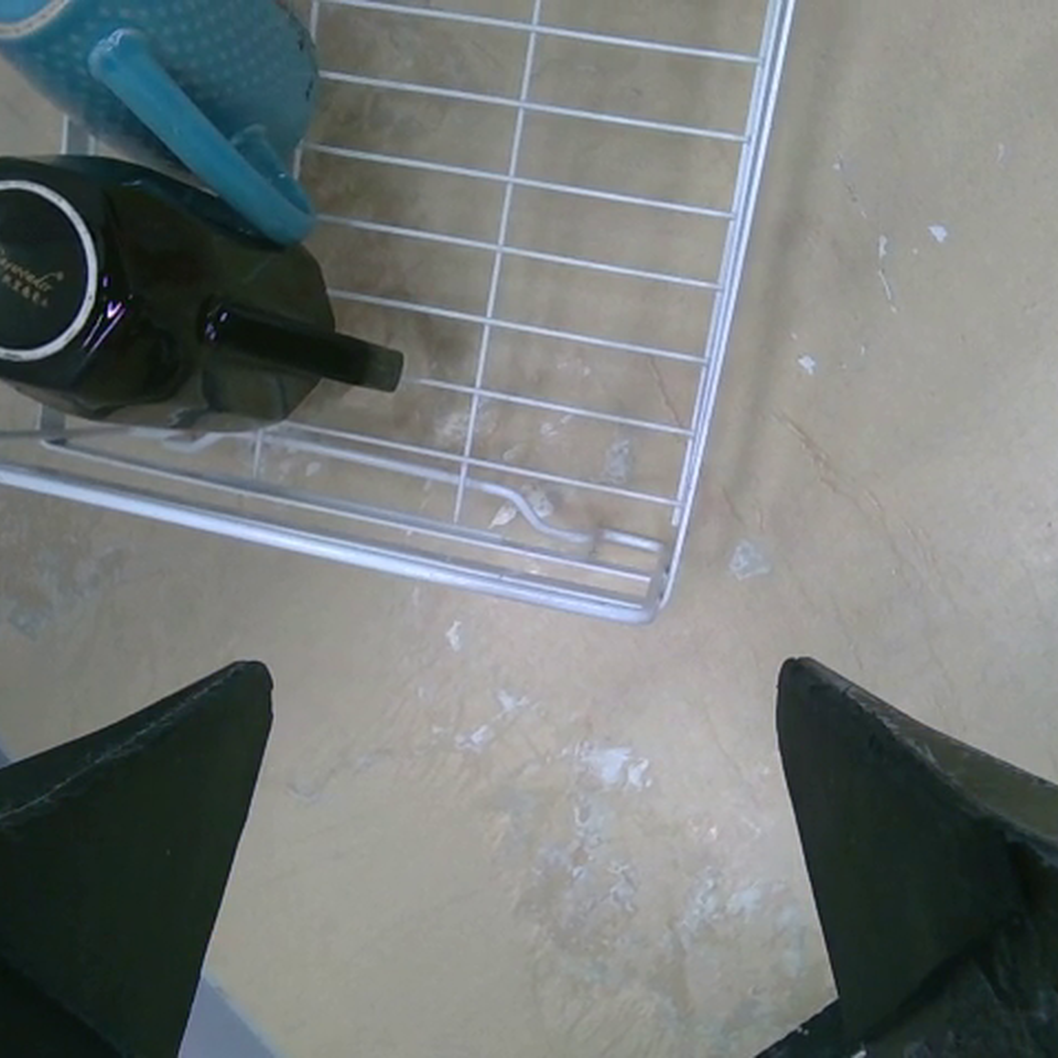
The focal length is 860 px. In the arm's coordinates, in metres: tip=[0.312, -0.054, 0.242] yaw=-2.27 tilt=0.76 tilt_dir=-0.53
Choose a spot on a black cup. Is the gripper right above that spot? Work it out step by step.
Black cup: at (117, 289)
Spot straight below the gripper: (587, 600)
Offset right in the picture ≈ -0.123 m
Offset up in the picture ≈ 0.084 m
Picture right, in the arm's axes = (cos(yaw), sin(yaw)) = (cos(-2.27), sin(-2.27)) = (-0.644, -0.765)
Picture up, in the arm's axes = (-sin(yaw), cos(yaw)) = (0.765, -0.644)
Move = offset right × picture right + offset up × picture up = -0.123 × (-0.644, -0.765) + 0.084 × (0.765, -0.644) = (0.143, 0.040) m
New position = tip + move = (0.312, -0.054) + (0.143, 0.040) = (0.455, -0.014) m
Length of the move = √(0.143² + 0.040²) = 0.148 m
Lined up (within 0.02 m)? 0.148 ≥ 0.02, so no
